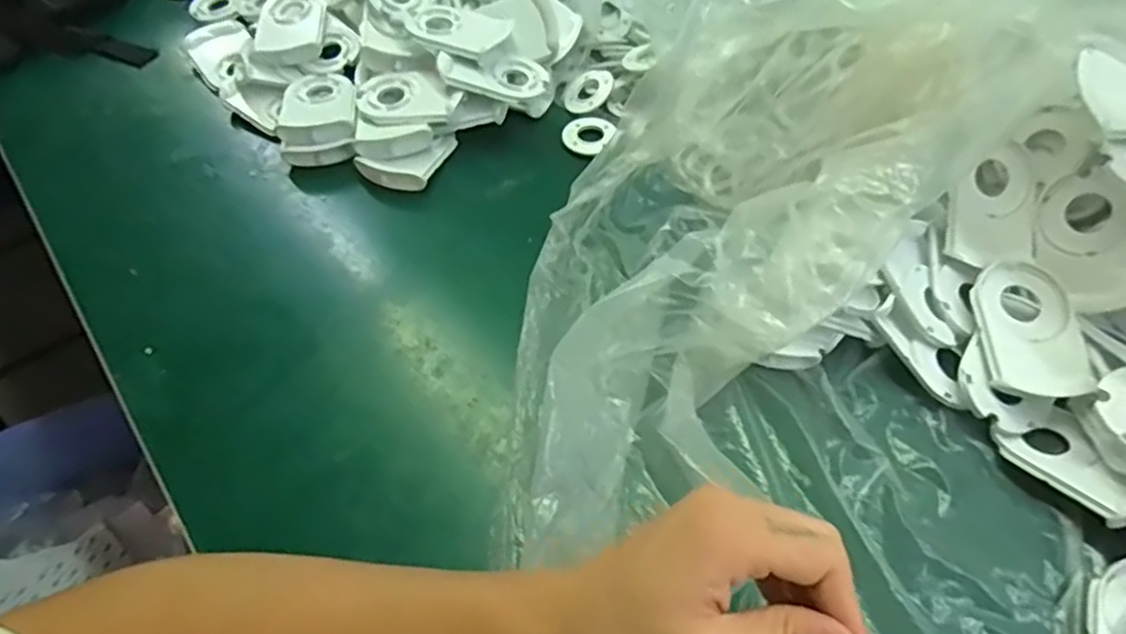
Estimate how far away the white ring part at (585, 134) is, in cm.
56.5
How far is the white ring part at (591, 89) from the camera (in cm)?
58.7
